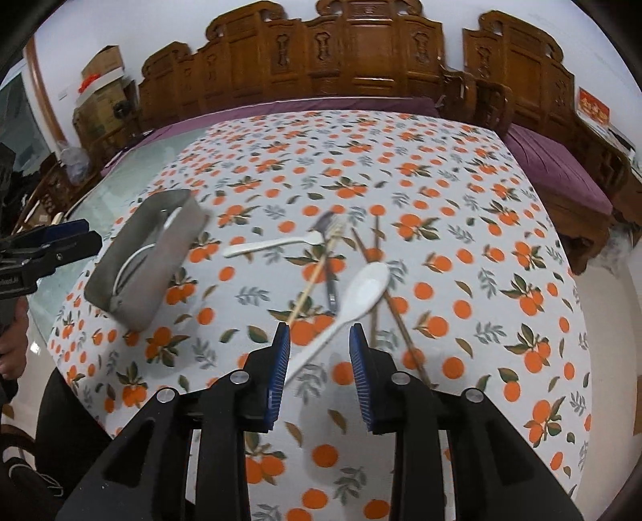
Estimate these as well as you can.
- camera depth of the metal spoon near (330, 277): 25.6 cm
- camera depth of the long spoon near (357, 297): 22.4 cm
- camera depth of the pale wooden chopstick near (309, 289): 25.1 cm
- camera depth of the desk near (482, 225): 27.4 cm
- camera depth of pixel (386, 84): 91.1 cm
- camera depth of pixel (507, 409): 14.7 cm
